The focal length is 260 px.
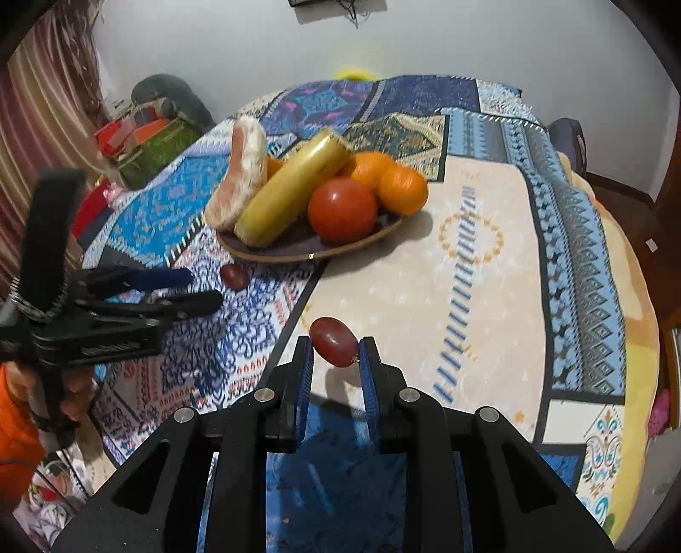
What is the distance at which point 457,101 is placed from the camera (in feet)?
1.089

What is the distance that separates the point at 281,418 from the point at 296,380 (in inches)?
0.69

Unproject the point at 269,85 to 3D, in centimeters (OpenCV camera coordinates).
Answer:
(-33.3, -104.5, 108.8)

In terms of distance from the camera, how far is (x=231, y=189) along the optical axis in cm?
20.4

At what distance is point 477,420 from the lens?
0.060m

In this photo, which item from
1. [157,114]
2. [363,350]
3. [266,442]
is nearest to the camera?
[266,442]

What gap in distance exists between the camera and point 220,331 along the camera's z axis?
18.7 cm

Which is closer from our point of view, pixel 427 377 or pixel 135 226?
pixel 427 377

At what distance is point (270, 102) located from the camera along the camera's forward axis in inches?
18.03

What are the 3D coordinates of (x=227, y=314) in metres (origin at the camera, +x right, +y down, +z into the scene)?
(-0.083, 0.026, 0.198)

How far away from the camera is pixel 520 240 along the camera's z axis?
17.0cm

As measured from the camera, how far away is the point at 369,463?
11.7cm

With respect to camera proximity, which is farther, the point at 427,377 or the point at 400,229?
the point at 400,229

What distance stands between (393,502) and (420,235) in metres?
0.187

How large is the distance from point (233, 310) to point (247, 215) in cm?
7.6

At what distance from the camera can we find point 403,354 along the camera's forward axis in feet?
0.491

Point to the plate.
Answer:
(298, 251)

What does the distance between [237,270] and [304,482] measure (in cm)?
16.4
